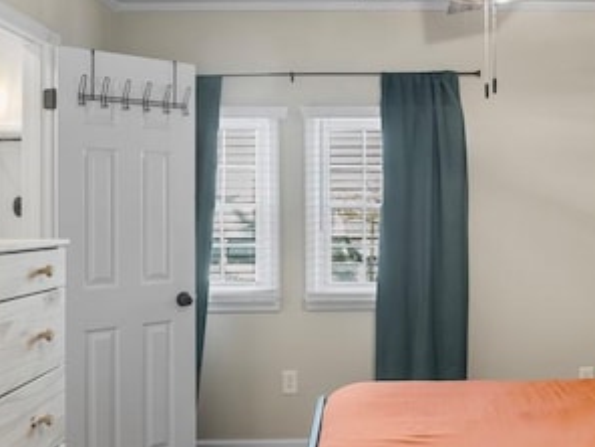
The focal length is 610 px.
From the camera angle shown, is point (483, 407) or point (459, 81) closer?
point (483, 407)

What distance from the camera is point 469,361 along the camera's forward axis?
3.57 m

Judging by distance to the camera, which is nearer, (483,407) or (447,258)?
(483,407)

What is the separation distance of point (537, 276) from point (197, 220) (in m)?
2.04

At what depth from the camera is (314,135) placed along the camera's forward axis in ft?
12.0

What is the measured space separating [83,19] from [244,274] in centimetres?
166

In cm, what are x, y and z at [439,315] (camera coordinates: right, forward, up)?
(85, 351, -54)

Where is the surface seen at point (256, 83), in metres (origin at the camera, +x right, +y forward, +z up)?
(-0.22, 3.71, 0.84)

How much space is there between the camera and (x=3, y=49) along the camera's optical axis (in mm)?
3923

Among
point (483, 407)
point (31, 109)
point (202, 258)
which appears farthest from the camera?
point (202, 258)

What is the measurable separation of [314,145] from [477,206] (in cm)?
105

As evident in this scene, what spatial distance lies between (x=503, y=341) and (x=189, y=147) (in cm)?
212

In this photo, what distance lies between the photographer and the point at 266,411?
3768mm

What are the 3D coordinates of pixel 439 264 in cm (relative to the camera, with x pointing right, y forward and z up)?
(85, 351, -24)

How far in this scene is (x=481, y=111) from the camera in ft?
11.5

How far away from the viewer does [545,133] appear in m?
3.48

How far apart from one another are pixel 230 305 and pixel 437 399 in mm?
1749

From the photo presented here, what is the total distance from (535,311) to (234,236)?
188 centimetres

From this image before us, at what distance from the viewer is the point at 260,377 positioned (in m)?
3.77

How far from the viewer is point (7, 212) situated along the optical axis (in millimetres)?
4096

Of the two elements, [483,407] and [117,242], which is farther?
[117,242]

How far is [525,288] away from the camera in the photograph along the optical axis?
353cm

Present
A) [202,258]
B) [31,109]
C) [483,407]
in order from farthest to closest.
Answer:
[202,258] > [31,109] > [483,407]
